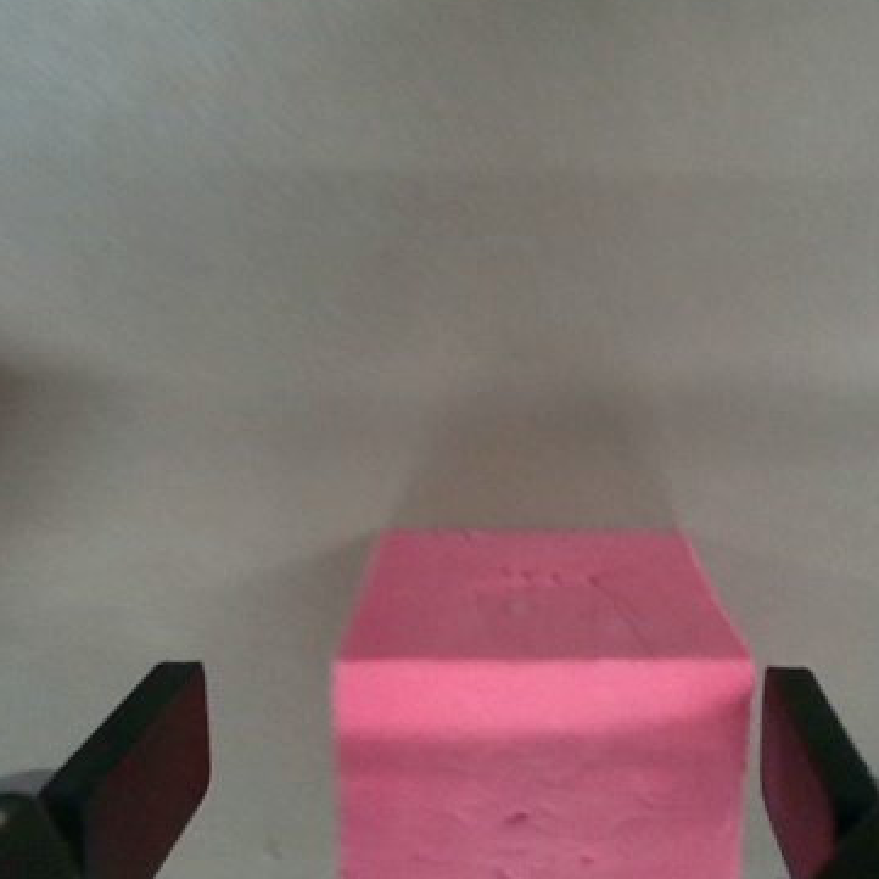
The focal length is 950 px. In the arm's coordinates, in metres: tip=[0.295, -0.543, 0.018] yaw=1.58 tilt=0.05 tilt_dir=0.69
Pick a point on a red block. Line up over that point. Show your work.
Red block: at (541, 731)
Spot straight below the gripper: (484, 720)
Offset right in the picture ≈ 0.009 m
Offset up in the picture ≈ 0.014 m
Picture right, in the arm's axes = (cos(yaw), sin(yaw)) = (cos(1.58), sin(1.58)) = (-0.009, 1.000)
Picture up, in the arm's axes = (-sin(yaw), cos(yaw)) = (-1.000, -0.009)
Move = offset right × picture right + offset up × picture up = 0.009 × (-0.009, 1.000) + 0.014 × (-1.000, -0.009) = (-0.014, 0.009) m
Goal = tip + move = (0.295, -0.543) + (-0.014, 0.009) = (0.281, -0.534) m
Distance to move = √((-0.014)² + 0.009²) = 0.017 m
Lined up before the move (within 0.02 m)? 0.017 < 0.02, so yes
